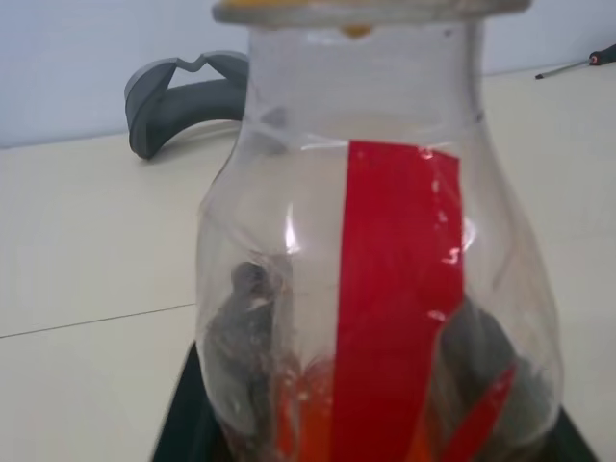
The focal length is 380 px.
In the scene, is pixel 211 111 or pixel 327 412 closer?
pixel 327 412

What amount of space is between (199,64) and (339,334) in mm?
369

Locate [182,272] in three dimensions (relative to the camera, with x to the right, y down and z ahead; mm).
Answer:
(-78, 26, 237)

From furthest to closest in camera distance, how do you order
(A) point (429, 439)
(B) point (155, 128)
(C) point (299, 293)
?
1. (B) point (155, 128)
2. (C) point (299, 293)
3. (A) point (429, 439)

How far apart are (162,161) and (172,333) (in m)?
0.247

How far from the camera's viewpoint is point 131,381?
175 millimetres

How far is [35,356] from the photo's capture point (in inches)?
7.68

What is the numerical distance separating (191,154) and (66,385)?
270 millimetres

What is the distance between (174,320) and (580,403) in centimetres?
18.6

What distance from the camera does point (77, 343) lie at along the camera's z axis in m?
0.199

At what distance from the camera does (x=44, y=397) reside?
0.173m

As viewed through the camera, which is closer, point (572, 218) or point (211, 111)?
point (572, 218)

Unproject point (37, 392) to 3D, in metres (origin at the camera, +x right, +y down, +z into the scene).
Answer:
(-0.127, 0.076, 0.177)

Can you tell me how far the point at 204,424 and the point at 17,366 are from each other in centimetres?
19.1

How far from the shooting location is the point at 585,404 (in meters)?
0.141

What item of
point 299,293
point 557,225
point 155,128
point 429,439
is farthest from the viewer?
point 155,128

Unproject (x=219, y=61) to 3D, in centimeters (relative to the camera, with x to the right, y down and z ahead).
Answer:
(-8.6, -16.7, 37.0)

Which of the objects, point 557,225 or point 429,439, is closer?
point 429,439

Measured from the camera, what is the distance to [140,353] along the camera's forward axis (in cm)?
18.8

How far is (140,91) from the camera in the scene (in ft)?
1.217

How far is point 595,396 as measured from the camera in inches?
5.62

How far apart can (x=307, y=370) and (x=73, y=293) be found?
8.98 inches

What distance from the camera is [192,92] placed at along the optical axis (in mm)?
386
